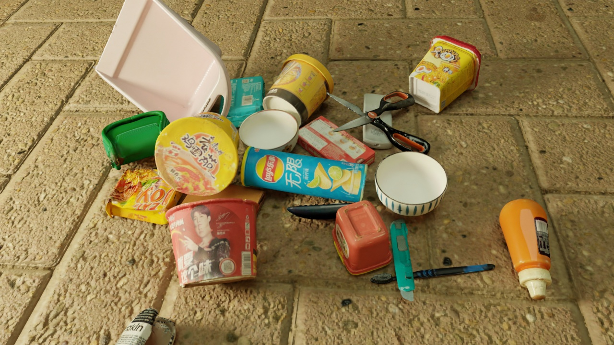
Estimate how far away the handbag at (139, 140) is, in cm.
85.0
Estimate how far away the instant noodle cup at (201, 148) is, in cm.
76.8
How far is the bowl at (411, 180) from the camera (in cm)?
73.6
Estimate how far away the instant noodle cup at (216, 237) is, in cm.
64.0
